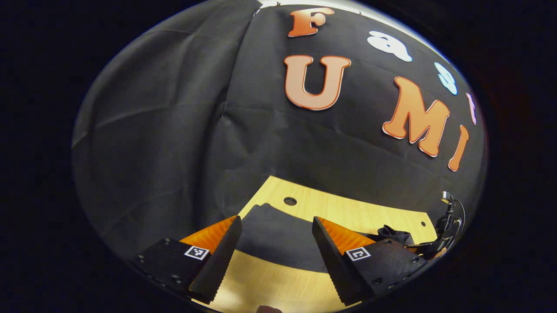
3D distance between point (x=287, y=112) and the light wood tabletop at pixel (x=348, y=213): 63cm
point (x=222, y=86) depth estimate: 60cm
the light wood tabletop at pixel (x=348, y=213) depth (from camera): 54cm
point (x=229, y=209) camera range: 89cm
